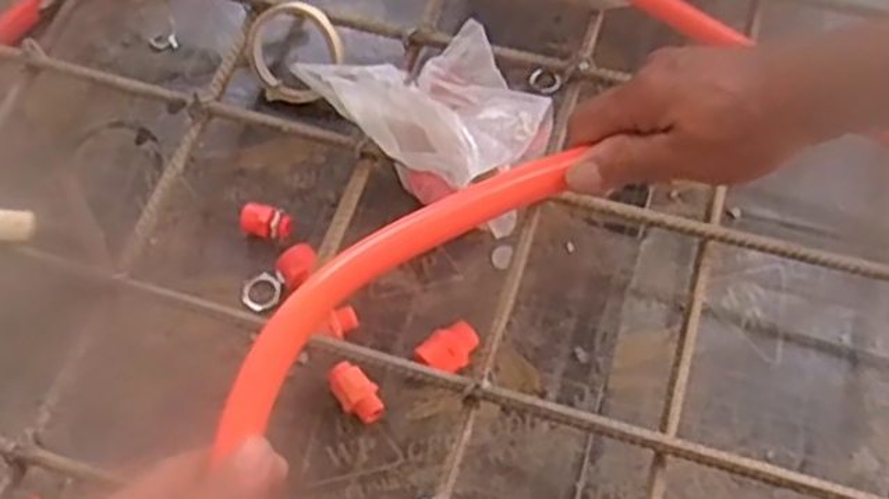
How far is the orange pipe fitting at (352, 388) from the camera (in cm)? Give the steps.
Opposite edges: (331, 369), (379, 417)
Physical size ≈ 5.4 cm
Size in pixels = √((379 − 331)² + (417 − 369)²) = 68 px
Focal length ≈ 930 px
Distance from the camera = focal length × physical size ÷ size in pixels = 930 × 5.4 ÷ 68 = 73.9 cm
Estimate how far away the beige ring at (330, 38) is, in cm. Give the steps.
Opposite edges: (294, 1), (294, 103)
Physical size ≈ 9.5 cm
Size in pixels = 103 − 1 = 102 px
Distance from the camera = focal length × physical size ÷ size in pixels = 930 × 9.5 ÷ 102 = 86.6 cm
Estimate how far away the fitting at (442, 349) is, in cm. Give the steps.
Opposite edges: (424, 364), (469, 324)
Physical size ≈ 4.9 cm
Size in pixels = √((469 − 424)² + (364 − 324)²) = 60 px
Distance from the camera = focal length × physical size ÷ size in pixels = 930 × 4.9 ÷ 60 = 76.0 cm
